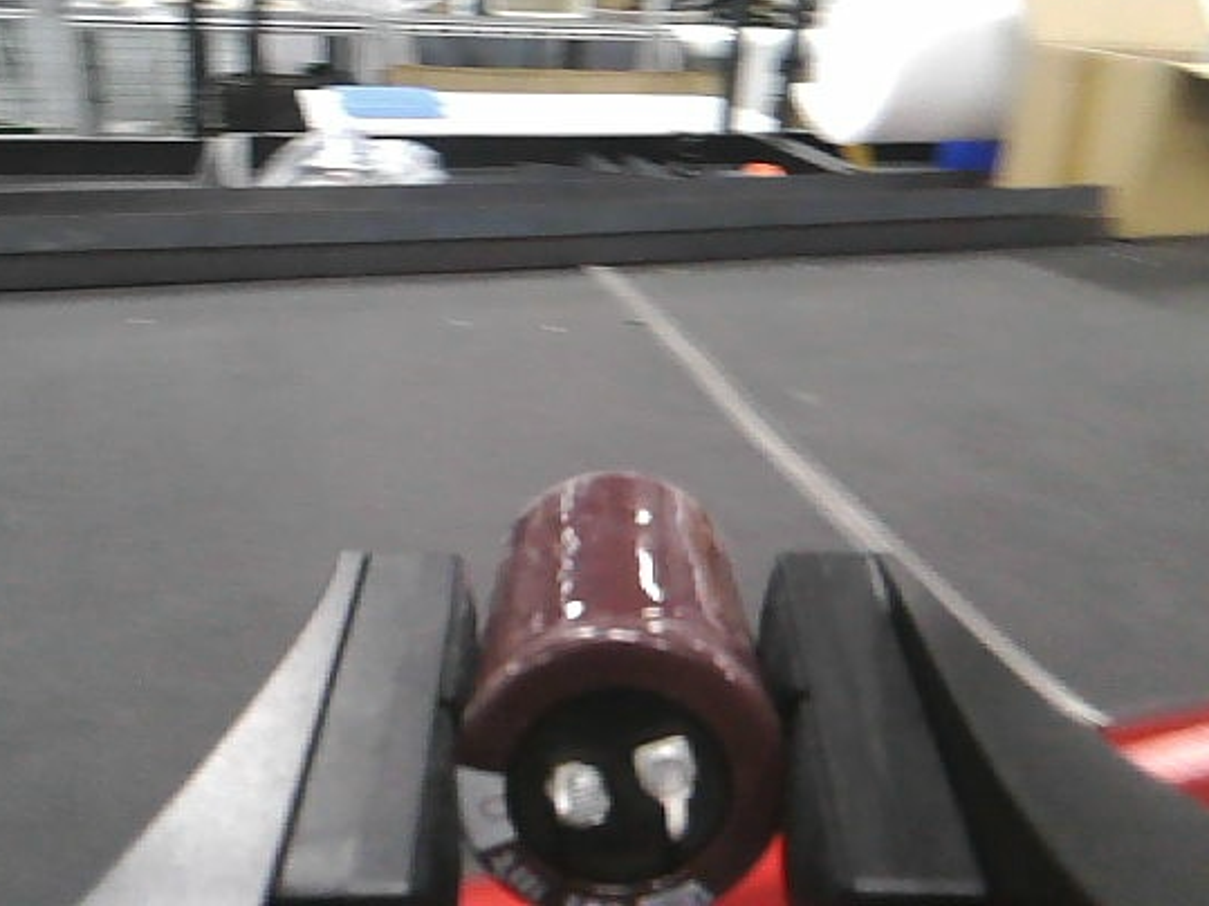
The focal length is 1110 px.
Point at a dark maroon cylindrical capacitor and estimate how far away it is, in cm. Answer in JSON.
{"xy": [613, 615], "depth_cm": 9.7}
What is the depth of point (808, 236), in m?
1.376
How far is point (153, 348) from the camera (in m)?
1.022
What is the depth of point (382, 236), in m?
1.241
